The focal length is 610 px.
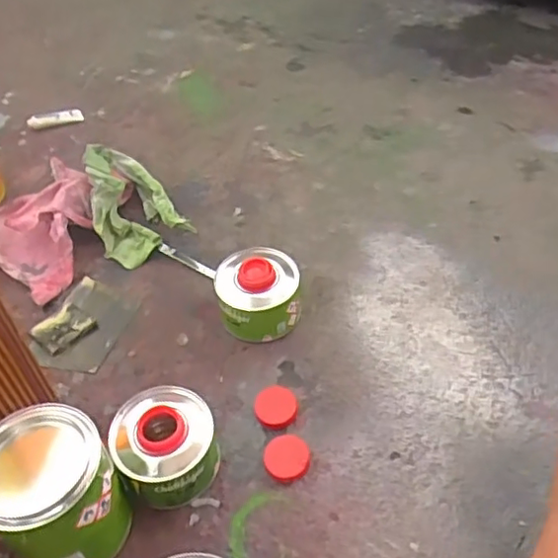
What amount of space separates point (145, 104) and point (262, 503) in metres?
0.829

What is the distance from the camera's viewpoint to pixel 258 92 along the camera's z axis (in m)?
1.141

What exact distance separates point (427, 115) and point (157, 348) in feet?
2.110

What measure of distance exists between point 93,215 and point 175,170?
0.625 feet

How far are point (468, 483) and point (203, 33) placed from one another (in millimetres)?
1131

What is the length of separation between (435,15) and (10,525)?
1.266 metres

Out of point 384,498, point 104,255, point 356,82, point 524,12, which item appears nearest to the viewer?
point 384,498

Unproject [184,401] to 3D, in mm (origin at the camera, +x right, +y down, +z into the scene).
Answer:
(-98, 126, 635)

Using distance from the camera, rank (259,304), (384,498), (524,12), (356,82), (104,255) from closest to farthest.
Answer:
1. (384,498)
2. (259,304)
3. (104,255)
4. (356,82)
5. (524,12)

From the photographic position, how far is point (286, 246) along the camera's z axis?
2.819 feet

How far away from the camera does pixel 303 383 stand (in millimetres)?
700

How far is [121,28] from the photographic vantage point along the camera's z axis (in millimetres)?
1510

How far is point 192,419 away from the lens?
0.635m

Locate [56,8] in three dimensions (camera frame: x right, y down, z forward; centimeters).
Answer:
(-54.9, -66.9, 148.5)

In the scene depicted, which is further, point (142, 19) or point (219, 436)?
point (142, 19)

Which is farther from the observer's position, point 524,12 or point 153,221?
point 524,12

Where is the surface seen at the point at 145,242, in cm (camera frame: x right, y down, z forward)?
(-18.7, -5.1, 85.6)

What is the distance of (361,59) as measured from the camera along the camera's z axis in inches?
47.93

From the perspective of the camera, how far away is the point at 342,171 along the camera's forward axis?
966 mm

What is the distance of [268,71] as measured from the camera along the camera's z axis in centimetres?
119.2

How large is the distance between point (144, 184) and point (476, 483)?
614 millimetres

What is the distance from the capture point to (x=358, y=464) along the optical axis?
630mm
